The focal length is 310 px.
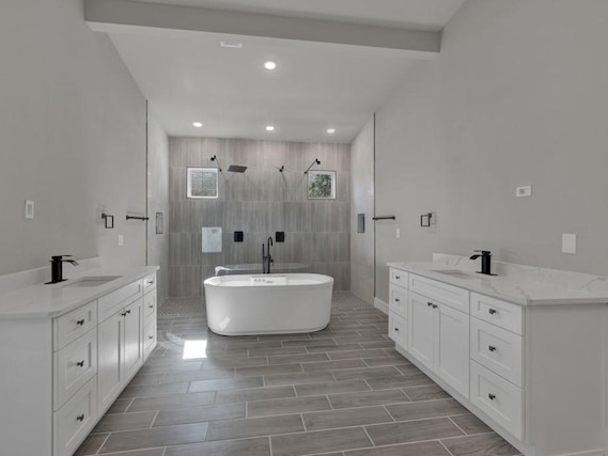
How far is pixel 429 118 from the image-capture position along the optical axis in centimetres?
353

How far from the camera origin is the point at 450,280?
91.4 inches

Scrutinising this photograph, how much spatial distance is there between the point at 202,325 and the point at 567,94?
4193 mm

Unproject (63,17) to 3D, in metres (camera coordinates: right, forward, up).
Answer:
(-1.82, 2.31, 1.59)

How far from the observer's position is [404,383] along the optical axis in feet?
8.40

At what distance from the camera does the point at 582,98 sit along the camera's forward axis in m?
1.88

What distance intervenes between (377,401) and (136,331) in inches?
78.0

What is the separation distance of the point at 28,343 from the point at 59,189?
4.26 ft

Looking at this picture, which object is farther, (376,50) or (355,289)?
(355,289)

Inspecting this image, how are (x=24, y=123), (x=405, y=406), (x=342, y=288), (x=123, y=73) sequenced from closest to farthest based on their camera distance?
(x=24, y=123)
(x=405, y=406)
(x=123, y=73)
(x=342, y=288)

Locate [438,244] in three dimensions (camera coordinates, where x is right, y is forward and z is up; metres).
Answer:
(1.42, 3.32, -0.17)

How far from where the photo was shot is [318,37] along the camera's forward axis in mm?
3056

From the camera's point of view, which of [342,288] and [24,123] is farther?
[342,288]

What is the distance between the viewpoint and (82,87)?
8.44ft

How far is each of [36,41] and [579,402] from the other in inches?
154

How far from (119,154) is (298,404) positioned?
3124 mm

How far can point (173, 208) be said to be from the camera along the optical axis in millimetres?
5812

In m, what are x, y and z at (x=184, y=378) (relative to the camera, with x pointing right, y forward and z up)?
(-1.01, 2.61, -1.27)

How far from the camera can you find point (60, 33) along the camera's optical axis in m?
2.27

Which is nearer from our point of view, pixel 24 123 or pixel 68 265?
pixel 24 123

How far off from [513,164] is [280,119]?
3.62 m

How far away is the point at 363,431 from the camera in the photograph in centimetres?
195

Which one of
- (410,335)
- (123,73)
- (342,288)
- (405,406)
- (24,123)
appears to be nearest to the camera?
(24,123)
